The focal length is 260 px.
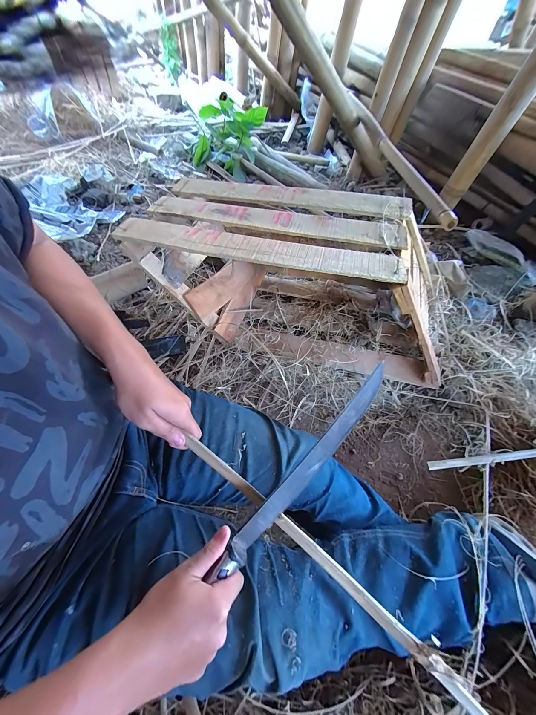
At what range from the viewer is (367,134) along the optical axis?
1068 millimetres

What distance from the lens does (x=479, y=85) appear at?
1069 millimetres

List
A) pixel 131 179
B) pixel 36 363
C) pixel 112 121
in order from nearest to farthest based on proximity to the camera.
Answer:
1. pixel 36 363
2. pixel 131 179
3. pixel 112 121

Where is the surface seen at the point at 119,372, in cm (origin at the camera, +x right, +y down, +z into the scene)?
(-16.7, 1.7, 29.1)

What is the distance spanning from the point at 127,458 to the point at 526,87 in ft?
5.351

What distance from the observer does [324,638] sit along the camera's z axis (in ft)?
1.016

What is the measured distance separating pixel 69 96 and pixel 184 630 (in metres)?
2.318

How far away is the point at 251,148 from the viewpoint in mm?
1424

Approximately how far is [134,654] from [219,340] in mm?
621

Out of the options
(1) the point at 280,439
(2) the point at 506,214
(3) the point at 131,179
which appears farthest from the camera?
(3) the point at 131,179

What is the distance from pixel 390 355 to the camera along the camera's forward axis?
2.467 ft

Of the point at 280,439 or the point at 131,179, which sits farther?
the point at 131,179

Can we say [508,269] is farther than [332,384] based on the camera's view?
Yes

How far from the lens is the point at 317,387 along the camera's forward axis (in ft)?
2.366

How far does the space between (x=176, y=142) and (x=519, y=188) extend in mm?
1749

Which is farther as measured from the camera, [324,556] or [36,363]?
[324,556]

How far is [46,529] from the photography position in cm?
24.5

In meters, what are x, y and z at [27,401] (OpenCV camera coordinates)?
(-0.223, 0.041, 0.241)

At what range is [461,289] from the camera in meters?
0.818

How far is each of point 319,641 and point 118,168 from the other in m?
1.869

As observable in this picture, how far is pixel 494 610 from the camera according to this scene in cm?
38.5

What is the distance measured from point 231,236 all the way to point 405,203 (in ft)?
1.412

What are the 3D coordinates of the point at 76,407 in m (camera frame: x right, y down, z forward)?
(-0.205, 0.053, 0.278)
